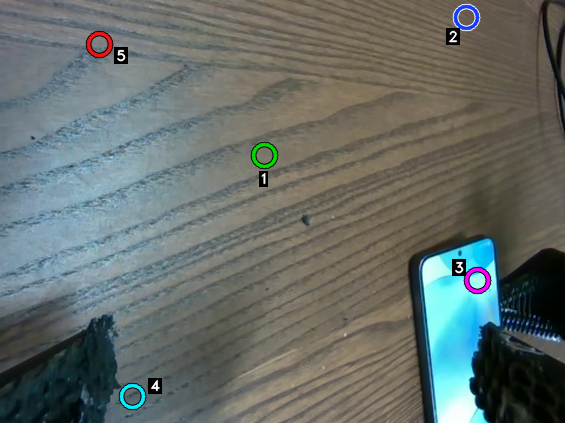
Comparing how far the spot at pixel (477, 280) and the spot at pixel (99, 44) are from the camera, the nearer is the spot at pixel (99, 44).
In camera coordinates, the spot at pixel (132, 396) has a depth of 12.6 cm.
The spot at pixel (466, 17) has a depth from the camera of 27.7 cm.
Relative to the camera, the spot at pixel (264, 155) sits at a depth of 16.1 cm.
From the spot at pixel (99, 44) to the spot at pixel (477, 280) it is 24.3 cm.
